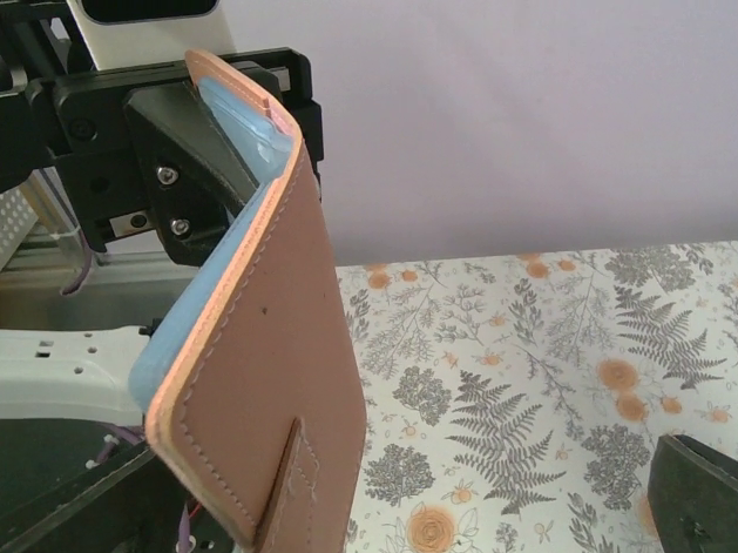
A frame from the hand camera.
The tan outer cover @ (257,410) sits 3.2 centimetres from the gripper's fingertips.
